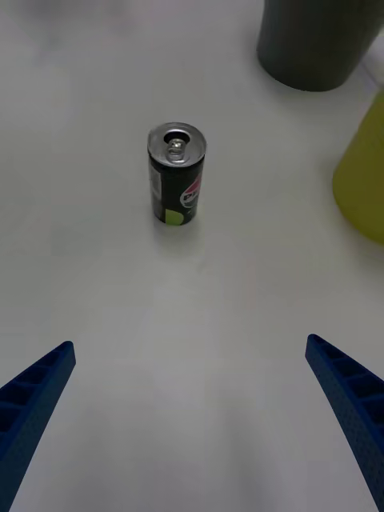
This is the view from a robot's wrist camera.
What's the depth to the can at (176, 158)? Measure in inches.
10.6 in
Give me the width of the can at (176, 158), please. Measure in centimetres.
4.8 cm
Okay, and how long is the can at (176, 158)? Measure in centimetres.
10.9 cm
